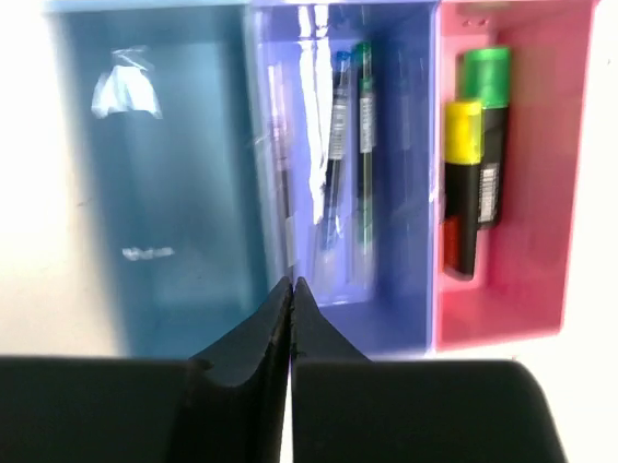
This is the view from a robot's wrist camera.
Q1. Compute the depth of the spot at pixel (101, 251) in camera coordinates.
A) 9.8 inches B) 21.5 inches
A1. A)

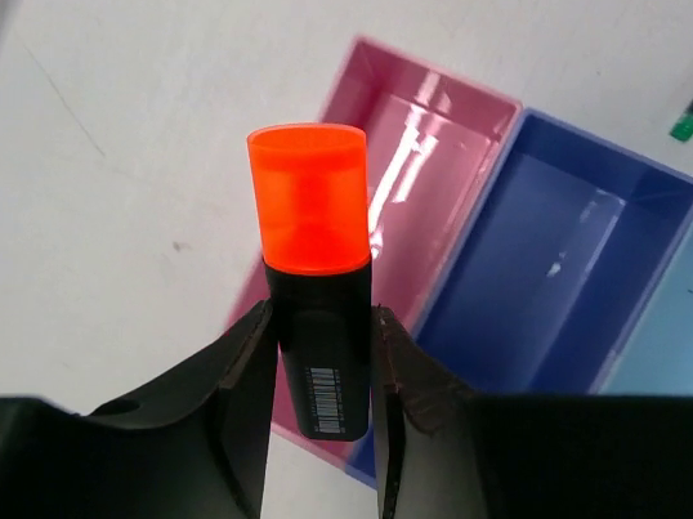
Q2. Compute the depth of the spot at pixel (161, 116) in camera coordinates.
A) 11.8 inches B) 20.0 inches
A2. A)

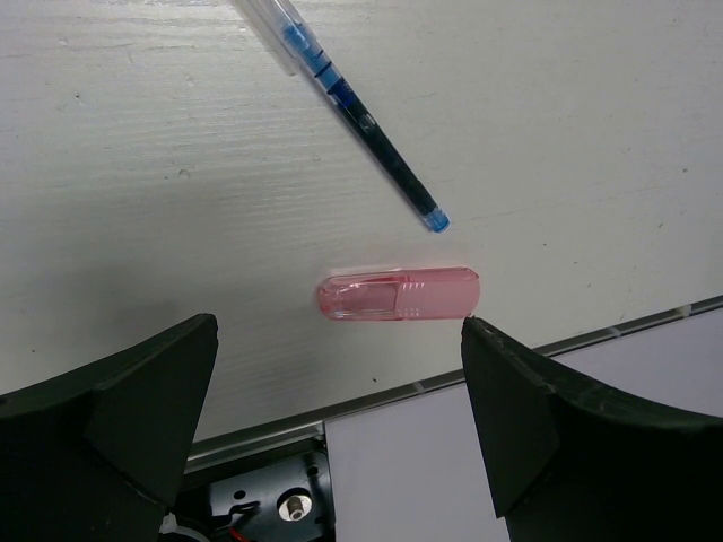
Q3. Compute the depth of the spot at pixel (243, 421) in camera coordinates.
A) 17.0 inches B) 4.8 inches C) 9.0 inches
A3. C)

